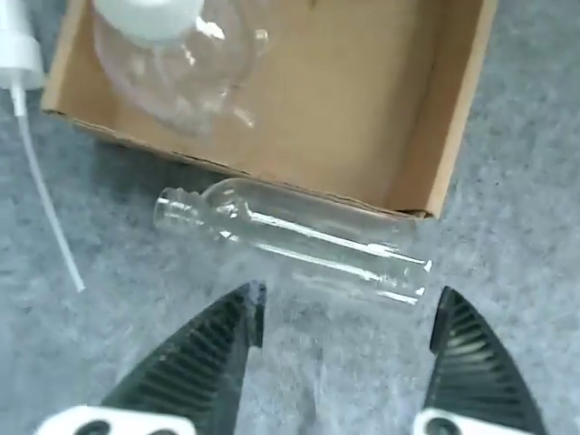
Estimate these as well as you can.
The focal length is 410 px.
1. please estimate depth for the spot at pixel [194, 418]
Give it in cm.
Relative to the camera, the spot at pixel [194, 418] sits at a depth of 7.5 centimetres.
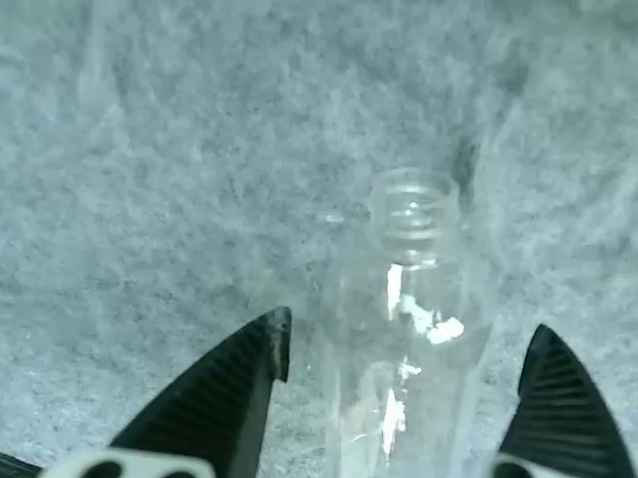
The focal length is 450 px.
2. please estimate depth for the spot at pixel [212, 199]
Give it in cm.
Relative to the camera, the spot at pixel [212, 199] sits at a depth of 12.0 centimetres.
